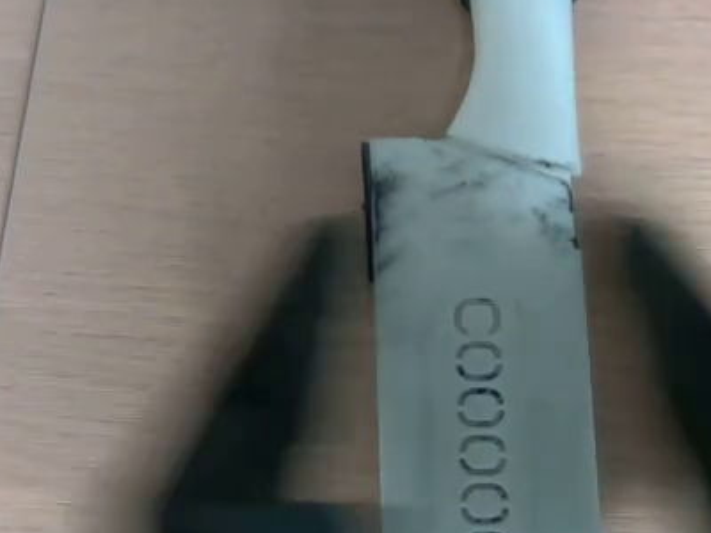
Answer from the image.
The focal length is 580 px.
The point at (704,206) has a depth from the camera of 5.7 in.
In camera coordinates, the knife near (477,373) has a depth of 4.6 in.
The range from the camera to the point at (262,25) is 6.8 in.
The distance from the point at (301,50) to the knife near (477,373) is 4.2 in.
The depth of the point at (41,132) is 6.8 in.
